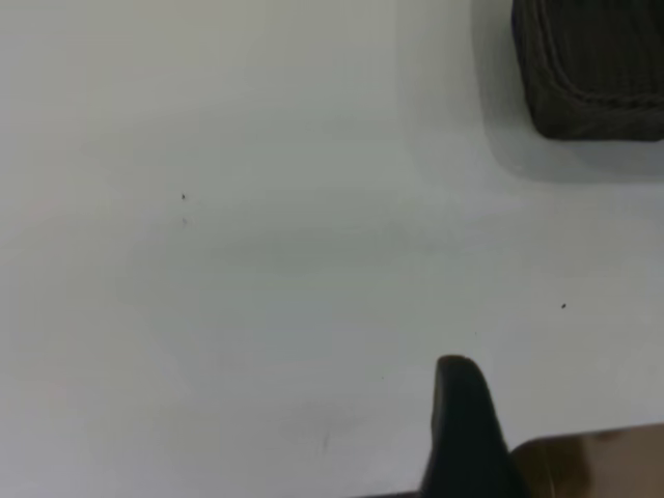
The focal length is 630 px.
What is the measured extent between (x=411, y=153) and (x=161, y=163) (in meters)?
0.200

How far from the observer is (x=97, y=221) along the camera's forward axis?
48.7 cm

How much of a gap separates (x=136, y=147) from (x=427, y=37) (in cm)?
26.6

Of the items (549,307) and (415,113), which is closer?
(549,307)

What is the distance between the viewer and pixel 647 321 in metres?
0.467

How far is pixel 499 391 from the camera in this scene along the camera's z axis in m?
0.445

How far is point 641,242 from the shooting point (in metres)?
0.491

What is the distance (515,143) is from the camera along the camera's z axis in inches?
20.55

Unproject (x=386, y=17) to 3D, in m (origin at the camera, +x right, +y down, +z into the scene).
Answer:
(0.042, -0.213, 0.567)

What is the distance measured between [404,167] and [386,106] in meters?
0.060

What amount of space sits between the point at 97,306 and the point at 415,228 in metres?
0.243

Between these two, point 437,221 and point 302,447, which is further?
point 437,221

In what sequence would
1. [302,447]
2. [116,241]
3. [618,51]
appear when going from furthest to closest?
[618,51] → [116,241] → [302,447]

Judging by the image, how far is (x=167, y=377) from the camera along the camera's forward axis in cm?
44.4

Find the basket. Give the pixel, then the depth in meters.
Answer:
(591, 74), 0.527 meters

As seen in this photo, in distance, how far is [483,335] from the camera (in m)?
0.460

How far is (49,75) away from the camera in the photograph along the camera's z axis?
0.536 metres

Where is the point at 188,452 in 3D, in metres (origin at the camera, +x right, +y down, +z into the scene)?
(-0.100, 0.131, 0.425)
